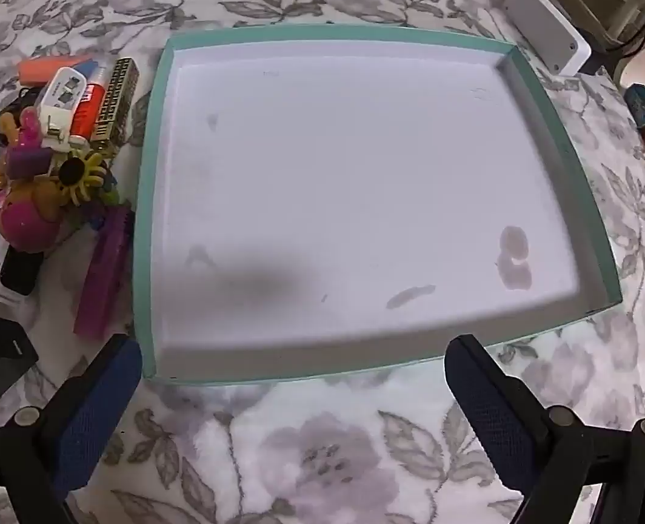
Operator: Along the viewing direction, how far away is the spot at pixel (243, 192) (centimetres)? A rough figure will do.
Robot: It's 22 centimetres away.
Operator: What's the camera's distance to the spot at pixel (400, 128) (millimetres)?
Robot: Approximately 243 millimetres.
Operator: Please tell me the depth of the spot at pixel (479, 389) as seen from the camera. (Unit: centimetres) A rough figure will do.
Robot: The depth is 9 centimetres.
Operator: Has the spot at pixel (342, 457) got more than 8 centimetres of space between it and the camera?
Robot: Yes
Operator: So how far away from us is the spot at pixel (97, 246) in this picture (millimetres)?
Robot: The camera is 190 millimetres from the spot at pixel (97, 246).
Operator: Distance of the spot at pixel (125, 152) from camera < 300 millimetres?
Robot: Yes
